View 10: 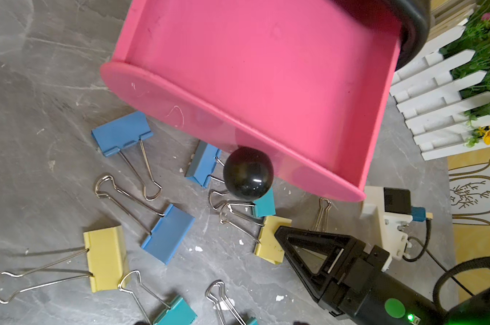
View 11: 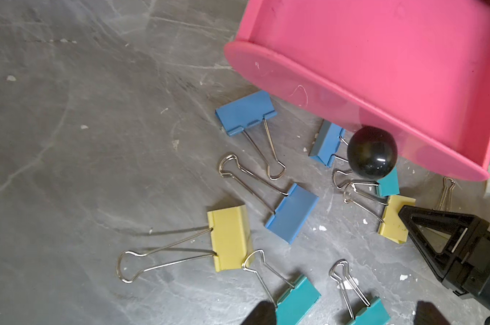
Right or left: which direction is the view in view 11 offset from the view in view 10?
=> Left
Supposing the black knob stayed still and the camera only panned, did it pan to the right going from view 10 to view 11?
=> No
